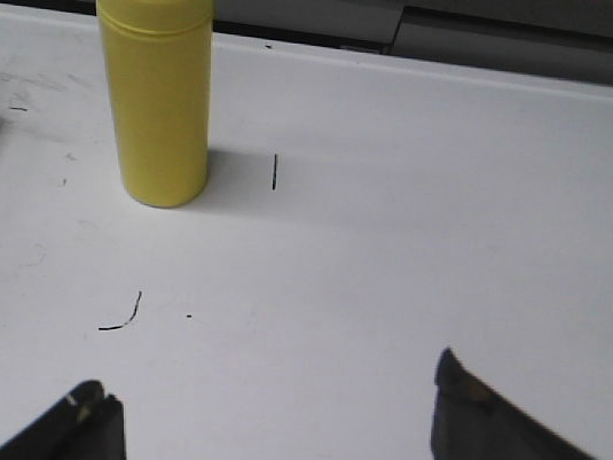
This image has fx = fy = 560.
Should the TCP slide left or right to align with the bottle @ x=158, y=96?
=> left
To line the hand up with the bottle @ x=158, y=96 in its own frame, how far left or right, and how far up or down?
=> 65 mm left and 45 mm up
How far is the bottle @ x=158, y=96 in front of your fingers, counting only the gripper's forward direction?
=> about 241 mm
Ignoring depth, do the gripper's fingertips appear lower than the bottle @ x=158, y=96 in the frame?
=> yes
